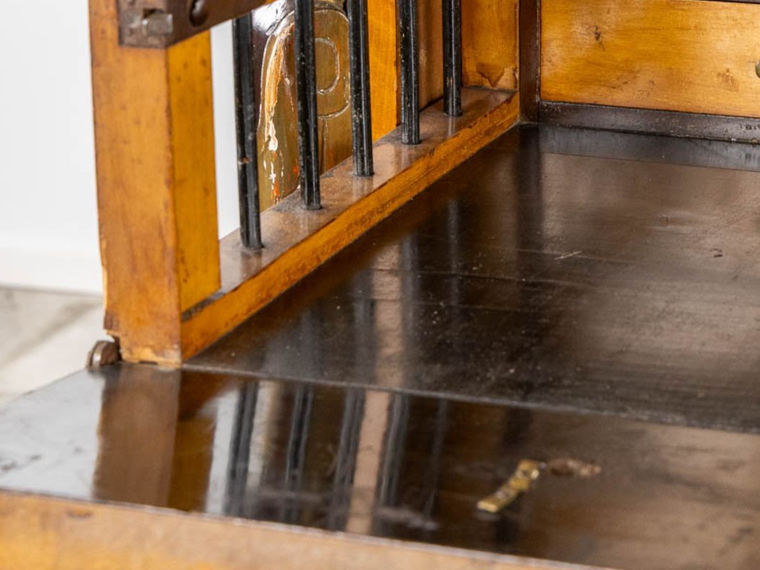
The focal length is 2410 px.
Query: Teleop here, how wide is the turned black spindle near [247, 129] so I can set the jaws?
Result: 0.7 cm
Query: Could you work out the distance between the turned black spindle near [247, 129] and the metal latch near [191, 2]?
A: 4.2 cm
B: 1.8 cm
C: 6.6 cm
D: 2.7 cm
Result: C
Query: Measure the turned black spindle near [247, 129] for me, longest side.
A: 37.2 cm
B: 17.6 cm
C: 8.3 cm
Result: C
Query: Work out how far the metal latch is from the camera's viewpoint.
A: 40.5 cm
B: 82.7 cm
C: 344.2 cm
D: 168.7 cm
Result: B
